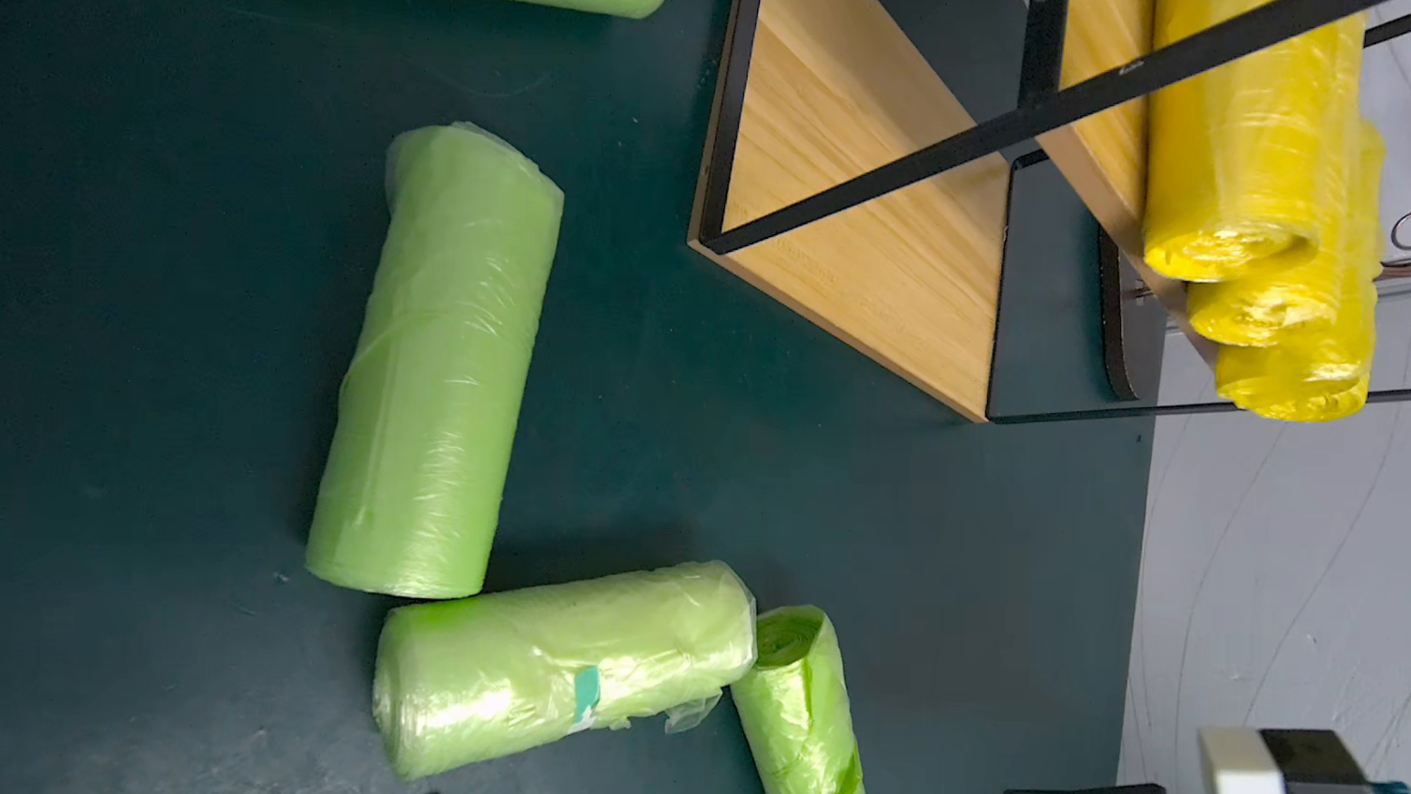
Would lifting the outermost yellow roll at (1238, 125) straight up in the picture leave it on the right side of the image? Answer in JSON.
Answer:
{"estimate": "yes"}
After releasing the outermost yellow roll at (1238, 125), which way in the camera image should the wrist move to get to the light green roll at (501, 672), left or right? Answer in JSON.
Answer:
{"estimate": "left"}
Sorting the outermost yellow roll at (1238, 125) and the light green roll at (501, 672) by pixel row counted from the top, smallest first, which ends up first in the list: the outermost yellow roll at (1238, 125) or the light green roll at (501, 672)? Answer in JSON.
Answer:
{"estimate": "the outermost yellow roll"}
